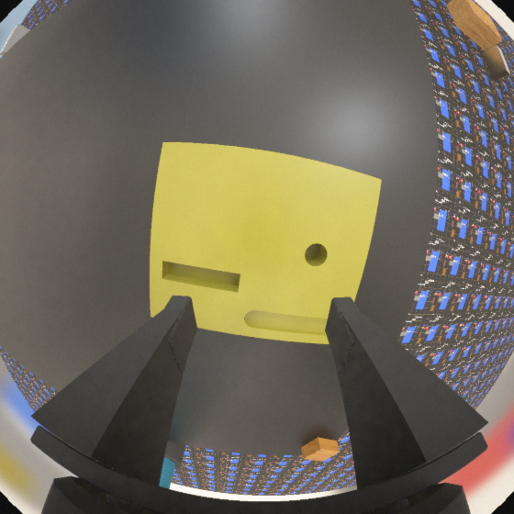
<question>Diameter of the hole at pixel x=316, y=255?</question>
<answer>about 15 mm</answer>
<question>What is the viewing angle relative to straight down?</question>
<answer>about 13°</answer>
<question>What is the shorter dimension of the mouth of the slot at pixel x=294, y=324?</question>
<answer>about 15 mm</answer>
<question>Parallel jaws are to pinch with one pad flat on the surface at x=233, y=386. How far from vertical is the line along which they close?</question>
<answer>about 0°</answer>
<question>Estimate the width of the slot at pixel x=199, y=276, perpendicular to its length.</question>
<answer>about 13 mm</answer>
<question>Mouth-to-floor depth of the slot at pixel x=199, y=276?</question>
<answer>about 13 mm</answer>
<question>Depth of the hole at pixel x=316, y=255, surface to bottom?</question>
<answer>about 17 mm</answer>
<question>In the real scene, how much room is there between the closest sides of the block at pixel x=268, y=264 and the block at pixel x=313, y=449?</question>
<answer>about 198 mm</answer>
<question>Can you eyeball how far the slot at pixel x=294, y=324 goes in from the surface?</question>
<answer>about 4 mm</answer>
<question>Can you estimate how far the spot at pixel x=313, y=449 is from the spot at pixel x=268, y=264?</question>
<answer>about 284 mm</answer>
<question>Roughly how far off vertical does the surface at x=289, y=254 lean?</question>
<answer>about 90°</answer>
